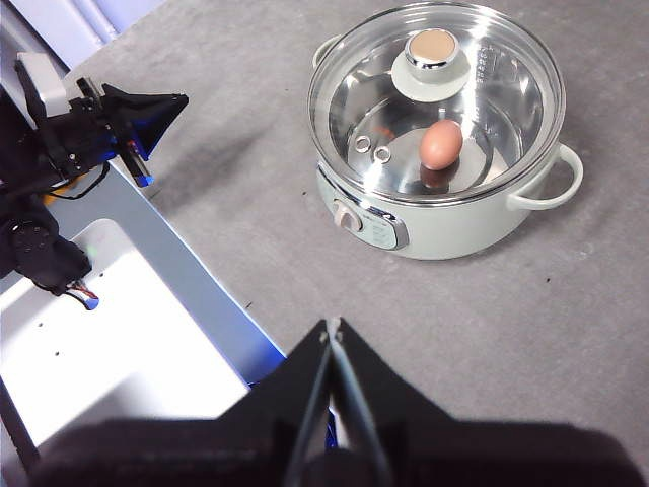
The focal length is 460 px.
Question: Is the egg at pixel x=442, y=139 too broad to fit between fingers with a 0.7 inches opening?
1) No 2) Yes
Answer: 2) Yes

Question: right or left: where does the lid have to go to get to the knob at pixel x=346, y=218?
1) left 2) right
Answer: 1) left

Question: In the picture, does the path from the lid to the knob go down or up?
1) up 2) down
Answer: 2) down

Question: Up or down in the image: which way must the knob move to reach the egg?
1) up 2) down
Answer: 1) up

